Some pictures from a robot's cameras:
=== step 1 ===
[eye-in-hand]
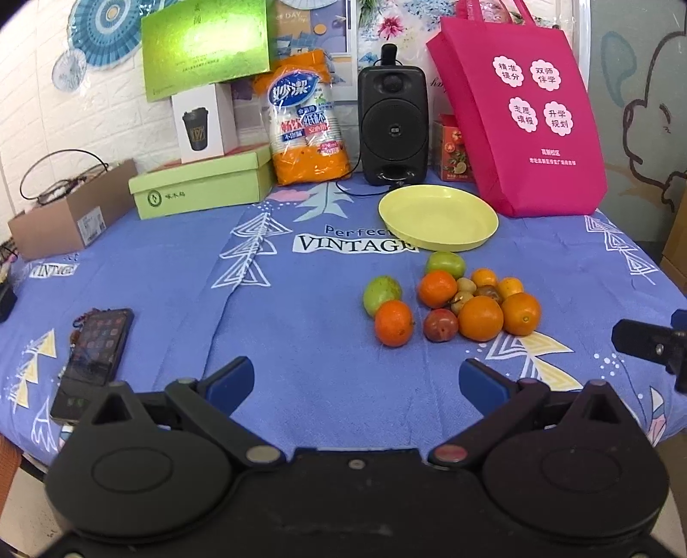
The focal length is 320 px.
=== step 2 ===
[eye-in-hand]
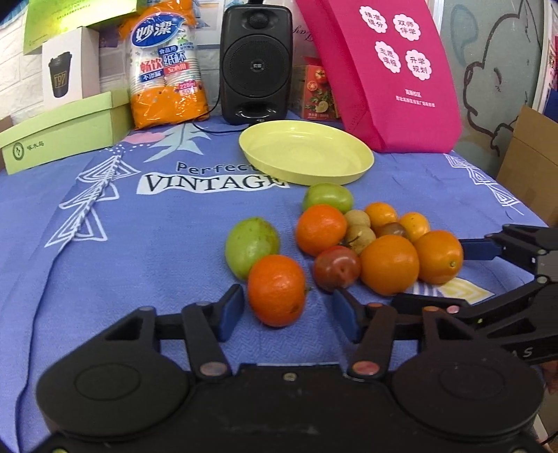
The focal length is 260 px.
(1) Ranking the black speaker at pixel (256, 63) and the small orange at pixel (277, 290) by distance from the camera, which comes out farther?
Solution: The black speaker.
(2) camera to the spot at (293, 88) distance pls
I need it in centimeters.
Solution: 48.9 cm.
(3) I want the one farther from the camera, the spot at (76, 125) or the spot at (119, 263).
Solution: The spot at (76, 125).
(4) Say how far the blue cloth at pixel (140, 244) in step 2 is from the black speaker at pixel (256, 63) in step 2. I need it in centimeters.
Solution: 35.4 cm.
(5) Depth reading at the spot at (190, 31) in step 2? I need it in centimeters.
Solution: 36.6 cm.
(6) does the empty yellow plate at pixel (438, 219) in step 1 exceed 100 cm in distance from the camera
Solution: No.
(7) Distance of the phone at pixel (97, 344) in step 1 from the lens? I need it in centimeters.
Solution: 27.4 cm.
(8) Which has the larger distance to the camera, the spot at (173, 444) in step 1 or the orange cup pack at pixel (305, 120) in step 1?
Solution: The orange cup pack at pixel (305, 120) in step 1.
